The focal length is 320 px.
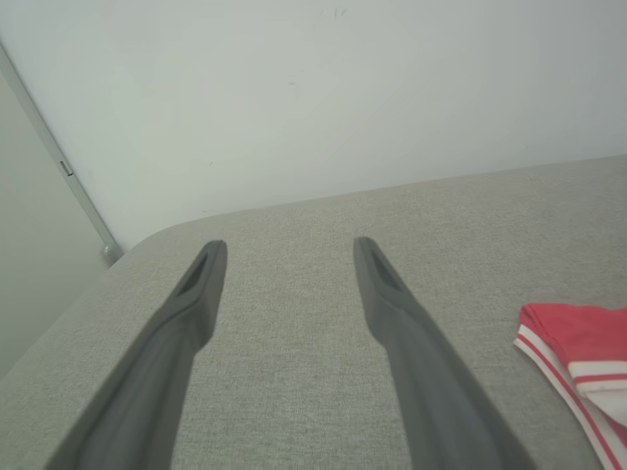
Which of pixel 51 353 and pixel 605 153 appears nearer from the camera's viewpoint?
pixel 51 353

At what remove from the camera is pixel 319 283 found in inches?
12.11

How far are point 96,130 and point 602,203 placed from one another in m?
0.889

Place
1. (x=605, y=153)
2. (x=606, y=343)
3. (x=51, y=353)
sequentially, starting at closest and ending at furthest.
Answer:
(x=606, y=343), (x=51, y=353), (x=605, y=153)

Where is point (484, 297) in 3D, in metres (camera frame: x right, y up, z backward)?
(0.133, -0.048, -0.250)

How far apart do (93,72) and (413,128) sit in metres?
0.654

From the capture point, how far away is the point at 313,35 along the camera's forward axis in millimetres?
543

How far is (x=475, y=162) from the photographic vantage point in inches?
24.66

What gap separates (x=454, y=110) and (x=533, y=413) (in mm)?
537

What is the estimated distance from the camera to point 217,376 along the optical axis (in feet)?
0.796

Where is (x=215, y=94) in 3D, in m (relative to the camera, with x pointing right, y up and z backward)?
(-0.194, 0.279, -0.618)

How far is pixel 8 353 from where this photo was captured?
0.589 m

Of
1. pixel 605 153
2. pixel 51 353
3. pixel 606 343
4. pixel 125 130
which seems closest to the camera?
pixel 606 343

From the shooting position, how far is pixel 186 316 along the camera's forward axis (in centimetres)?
7.7

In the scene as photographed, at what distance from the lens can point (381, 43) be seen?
0.537 m

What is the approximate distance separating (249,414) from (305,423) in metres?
0.040

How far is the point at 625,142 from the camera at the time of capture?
0.571 metres

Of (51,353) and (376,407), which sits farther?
(51,353)

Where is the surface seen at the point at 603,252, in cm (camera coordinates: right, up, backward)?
(24.0, -1.4, -26.0)

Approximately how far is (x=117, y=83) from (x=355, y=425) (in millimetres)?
743

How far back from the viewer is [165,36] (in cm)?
57.0

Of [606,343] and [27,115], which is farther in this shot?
[27,115]

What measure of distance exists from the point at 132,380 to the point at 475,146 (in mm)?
679
